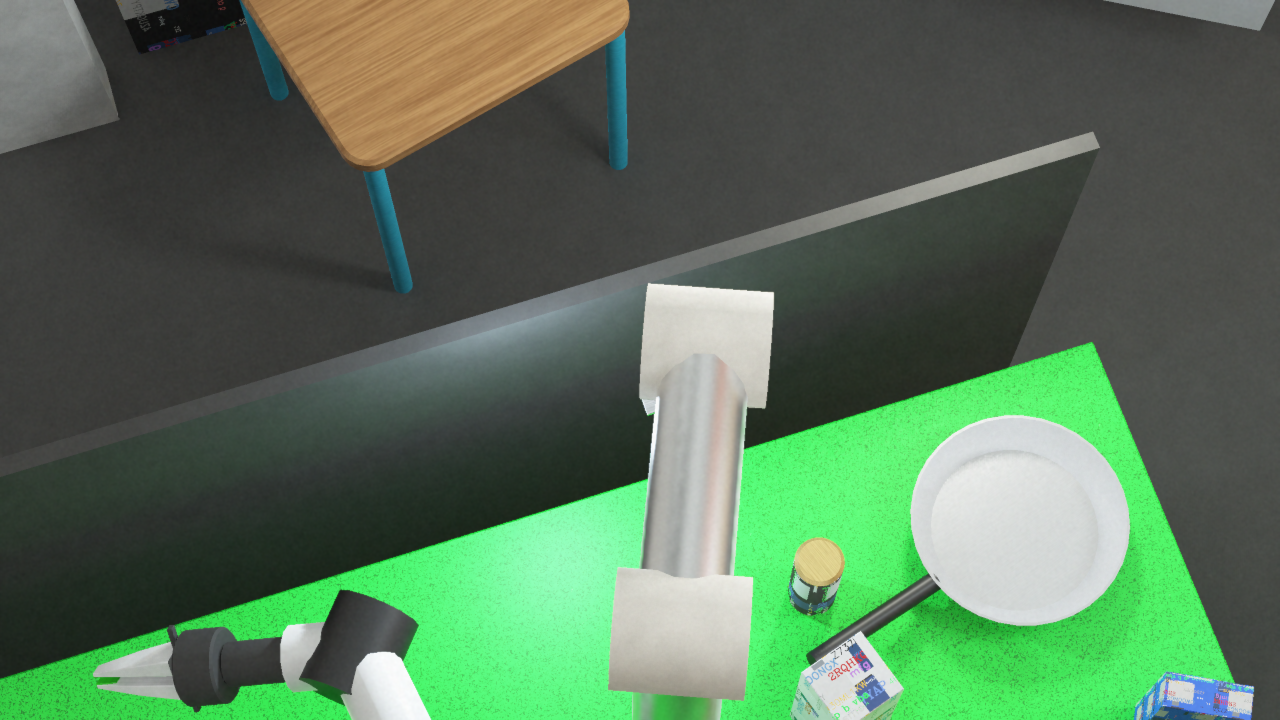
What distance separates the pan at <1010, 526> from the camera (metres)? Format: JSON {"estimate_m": 2.62}
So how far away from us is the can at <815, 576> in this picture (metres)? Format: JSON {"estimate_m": 2.47}
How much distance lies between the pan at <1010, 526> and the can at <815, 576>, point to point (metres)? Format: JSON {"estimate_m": 0.28}
